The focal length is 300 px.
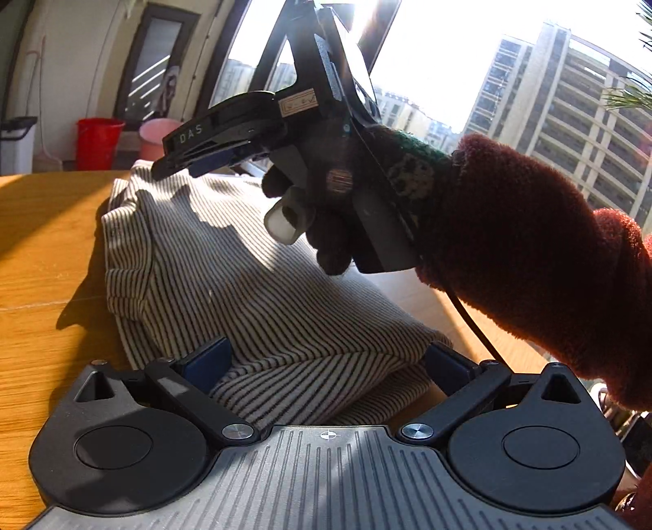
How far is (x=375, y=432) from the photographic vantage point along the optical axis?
0.199 feet

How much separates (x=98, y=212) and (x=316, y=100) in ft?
0.80

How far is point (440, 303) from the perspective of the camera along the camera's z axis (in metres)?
0.34

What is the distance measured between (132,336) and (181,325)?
31 mm

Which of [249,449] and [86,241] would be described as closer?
[249,449]

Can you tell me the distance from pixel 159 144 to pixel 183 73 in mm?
790

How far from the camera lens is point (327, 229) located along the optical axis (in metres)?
0.18

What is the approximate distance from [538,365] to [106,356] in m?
0.41

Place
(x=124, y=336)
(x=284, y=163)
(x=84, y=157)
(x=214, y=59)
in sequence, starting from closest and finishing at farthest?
1. (x=124, y=336)
2. (x=284, y=163)
3. (x=84, y=157)
4. (x=214, y=59)

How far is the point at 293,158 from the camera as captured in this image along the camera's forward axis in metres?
0.18

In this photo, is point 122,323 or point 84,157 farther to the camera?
point 84,157

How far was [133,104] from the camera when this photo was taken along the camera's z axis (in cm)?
159.4

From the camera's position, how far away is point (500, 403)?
77 millimetres

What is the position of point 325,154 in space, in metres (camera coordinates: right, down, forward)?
(-0.001, -0.064, 0.162)

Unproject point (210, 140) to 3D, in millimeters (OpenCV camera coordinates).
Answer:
(-74, -82, 172)

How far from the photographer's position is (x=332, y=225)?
0.18 metres

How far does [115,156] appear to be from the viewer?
1.63 metres
